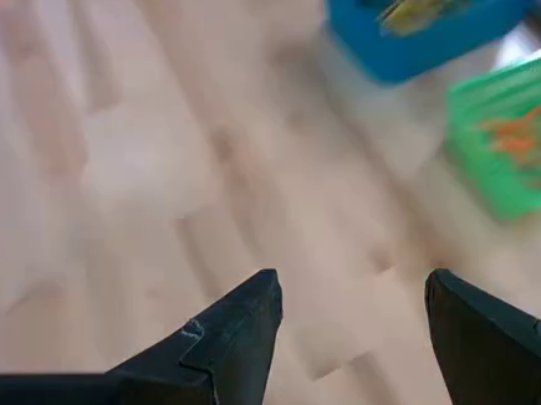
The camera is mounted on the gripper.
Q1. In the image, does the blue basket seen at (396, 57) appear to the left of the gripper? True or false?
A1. False.

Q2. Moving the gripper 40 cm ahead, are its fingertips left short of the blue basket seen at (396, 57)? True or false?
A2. False.

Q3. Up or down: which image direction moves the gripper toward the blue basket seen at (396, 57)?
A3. Up.

